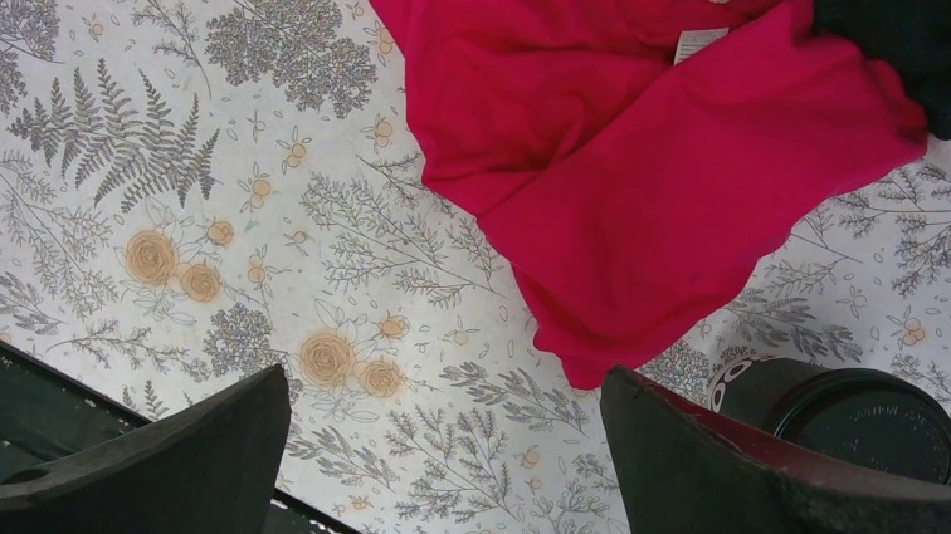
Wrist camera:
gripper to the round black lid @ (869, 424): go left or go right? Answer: Right.
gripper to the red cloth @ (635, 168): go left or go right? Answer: Right.
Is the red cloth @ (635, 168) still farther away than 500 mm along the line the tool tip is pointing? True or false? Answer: False.
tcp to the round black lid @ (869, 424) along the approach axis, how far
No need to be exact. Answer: Approximately 4 cm.
